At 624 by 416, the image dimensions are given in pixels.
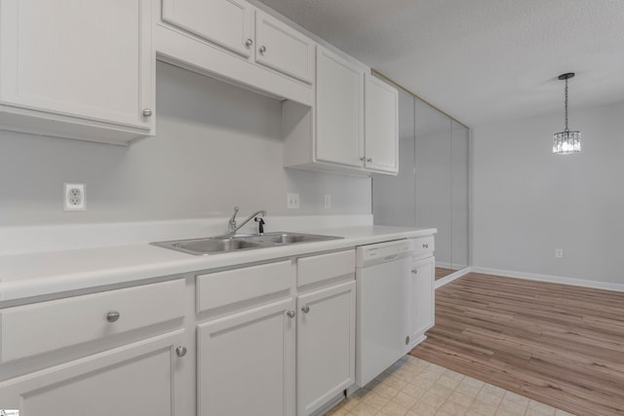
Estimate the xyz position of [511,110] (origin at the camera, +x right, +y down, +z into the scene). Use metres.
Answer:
(2.66, -1.30, 4.15)

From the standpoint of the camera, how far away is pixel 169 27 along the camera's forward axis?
1264mm

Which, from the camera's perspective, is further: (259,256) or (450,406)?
(450,406)

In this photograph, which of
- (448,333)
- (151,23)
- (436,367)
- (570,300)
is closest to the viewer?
(151,23)

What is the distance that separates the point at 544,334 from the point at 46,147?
11.5 feet

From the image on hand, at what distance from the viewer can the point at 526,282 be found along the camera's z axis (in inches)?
171

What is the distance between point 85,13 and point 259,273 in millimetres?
1096

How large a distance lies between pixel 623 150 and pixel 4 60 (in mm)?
5608

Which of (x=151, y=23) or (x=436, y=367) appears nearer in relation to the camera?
(x=151, y=23)

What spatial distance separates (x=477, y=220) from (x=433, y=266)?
3.04 meters

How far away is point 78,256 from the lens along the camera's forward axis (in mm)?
1093

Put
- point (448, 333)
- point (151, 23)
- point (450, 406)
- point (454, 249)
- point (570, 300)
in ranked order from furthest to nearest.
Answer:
point (454, 249) → point (570, 300) → point (448, 333) → point (450, 406) → point (151, 23)

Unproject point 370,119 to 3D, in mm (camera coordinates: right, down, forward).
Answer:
(451, -678, 2373)

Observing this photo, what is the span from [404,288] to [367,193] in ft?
3.59

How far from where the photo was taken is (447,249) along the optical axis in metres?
4.39

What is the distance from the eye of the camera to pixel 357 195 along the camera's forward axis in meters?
2.78

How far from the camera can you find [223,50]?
56.8 inches

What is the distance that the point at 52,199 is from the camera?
1236 millimetres

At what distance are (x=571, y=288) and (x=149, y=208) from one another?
4.95 meters

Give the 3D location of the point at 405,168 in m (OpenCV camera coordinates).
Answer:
(1.05, -0.45, 3.50)

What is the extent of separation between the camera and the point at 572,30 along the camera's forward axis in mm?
2268

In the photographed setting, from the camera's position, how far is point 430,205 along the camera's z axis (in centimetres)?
399

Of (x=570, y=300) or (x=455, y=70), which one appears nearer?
(x=455, y=70)
